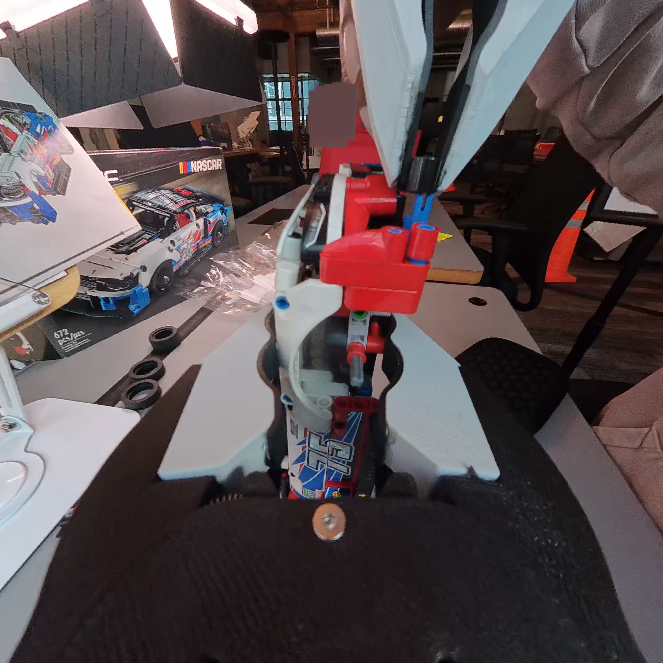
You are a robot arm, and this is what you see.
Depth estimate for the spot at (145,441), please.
6.8 cm
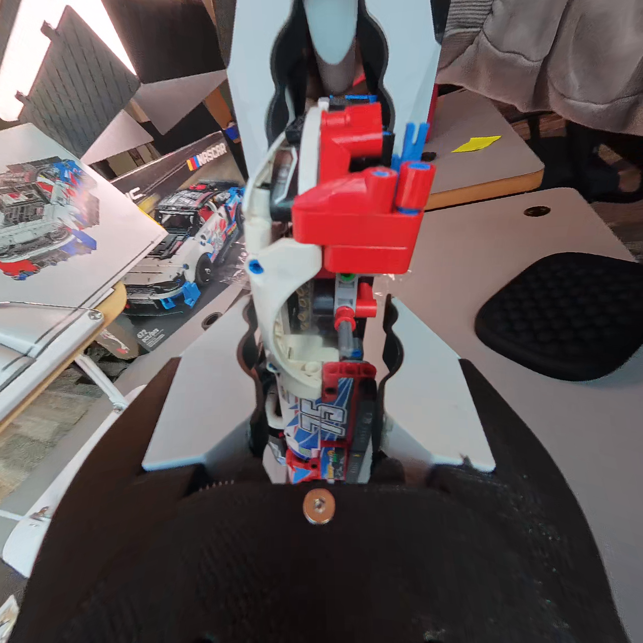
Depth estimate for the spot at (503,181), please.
49.9 cm
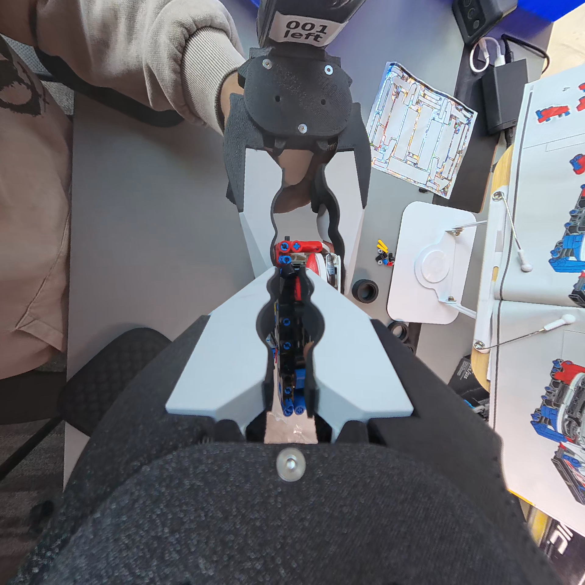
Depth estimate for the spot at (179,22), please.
19.8 cm
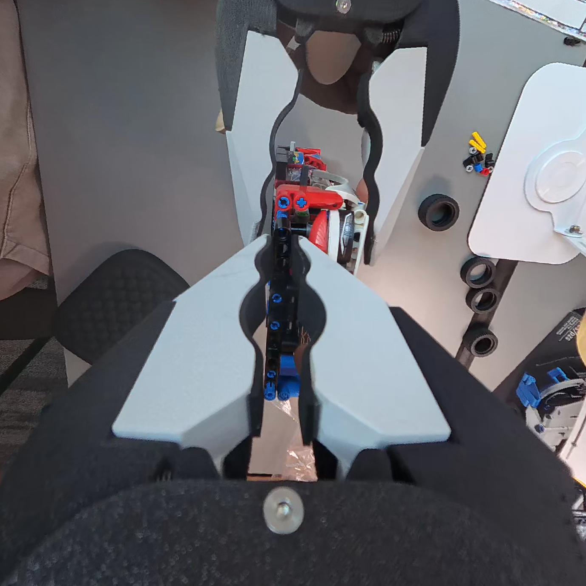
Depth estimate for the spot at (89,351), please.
46.5 cm
